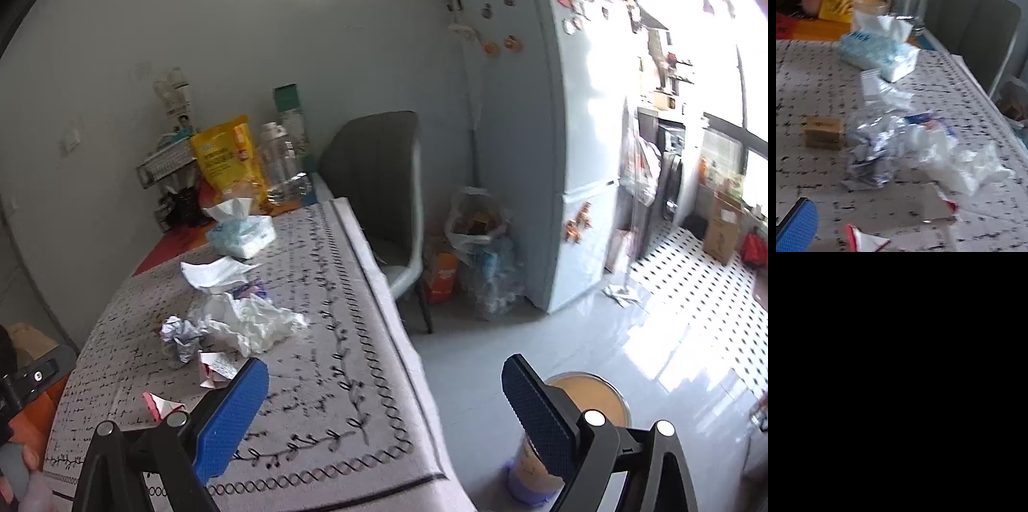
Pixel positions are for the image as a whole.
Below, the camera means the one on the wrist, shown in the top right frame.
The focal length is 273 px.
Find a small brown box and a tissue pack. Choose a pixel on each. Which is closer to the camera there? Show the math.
Small brown box: at (823, 132), depth ≈ 31.0 cm
Tissue pack: at (881, 52), depth ≈ 49.5 cm
Depths: 31.0 < 49.5
Closer: small brown box
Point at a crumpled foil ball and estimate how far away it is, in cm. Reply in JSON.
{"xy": [870, 150], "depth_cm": 26.7}
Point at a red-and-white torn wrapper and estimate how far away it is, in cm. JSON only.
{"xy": [872, 249], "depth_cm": 23.4}
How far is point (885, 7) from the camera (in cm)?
62.0
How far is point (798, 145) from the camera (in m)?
0.320
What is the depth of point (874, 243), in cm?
24.0
